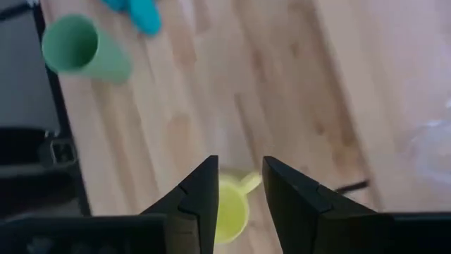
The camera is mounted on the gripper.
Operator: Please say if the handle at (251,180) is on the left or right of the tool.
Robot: To center on the handle at (251,180), the arm must translate right.
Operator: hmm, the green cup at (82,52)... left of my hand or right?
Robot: Measured against the claw, the green cup at (82,52) lies left.
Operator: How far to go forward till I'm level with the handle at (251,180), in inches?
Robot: Only counting the approach direction, the handle at (251,180) is forward of the fingertip plane by 9.0 inches.
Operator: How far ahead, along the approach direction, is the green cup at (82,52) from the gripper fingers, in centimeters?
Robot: The green cup at (82,52) lies ahead of the gripper tips, along the gripper axis, by 29.3 centimeters.
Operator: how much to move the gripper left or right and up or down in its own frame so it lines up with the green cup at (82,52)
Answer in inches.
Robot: Aligning the claw with the green cup at (82,52) in the gripper frame takes 9.6 inches left and 1.6 inches up.
